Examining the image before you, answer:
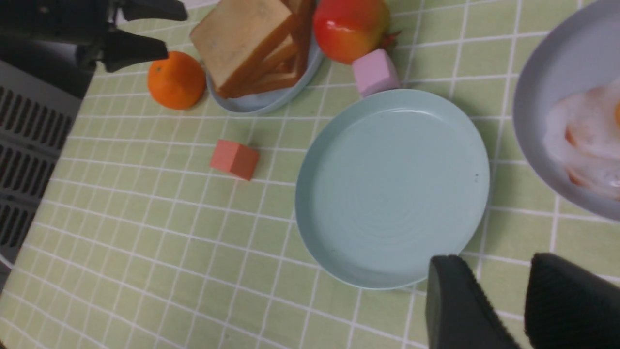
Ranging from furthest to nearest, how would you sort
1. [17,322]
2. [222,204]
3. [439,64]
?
[17,322] > [222,204] > [439,64]

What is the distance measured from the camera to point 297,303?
0.42 meters

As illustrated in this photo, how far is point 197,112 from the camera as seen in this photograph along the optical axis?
611 mm

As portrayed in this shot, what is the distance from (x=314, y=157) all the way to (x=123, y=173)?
0.35m

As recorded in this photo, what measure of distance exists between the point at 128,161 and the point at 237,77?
0.910 ft

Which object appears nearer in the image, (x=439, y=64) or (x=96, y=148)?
(x=439, y=64)

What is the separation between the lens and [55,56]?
1055 mm

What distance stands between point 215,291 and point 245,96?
24.3 cm

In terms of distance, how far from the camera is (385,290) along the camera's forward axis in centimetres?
37.9

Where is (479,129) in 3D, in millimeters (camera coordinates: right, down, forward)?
(140, -46, 383)

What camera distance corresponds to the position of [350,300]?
1.293 feet

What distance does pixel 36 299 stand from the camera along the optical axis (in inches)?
26.54

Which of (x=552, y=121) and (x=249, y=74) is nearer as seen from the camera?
(x=552, y=121)

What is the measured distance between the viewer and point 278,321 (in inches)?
16.82

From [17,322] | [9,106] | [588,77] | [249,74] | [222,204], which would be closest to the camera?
[588,77]

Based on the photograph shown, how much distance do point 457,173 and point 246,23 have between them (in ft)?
0.95

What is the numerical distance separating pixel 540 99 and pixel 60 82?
109.3 cm

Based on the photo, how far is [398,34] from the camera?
0.44 metres

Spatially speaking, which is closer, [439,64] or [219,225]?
[439,64]

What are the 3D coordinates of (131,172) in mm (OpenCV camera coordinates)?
(-276, -15, 650)

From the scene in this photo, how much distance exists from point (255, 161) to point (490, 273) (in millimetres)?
287

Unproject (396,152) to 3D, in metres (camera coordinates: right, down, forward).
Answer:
(0.073, -0.028, 0.416)

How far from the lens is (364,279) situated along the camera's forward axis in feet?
1.25
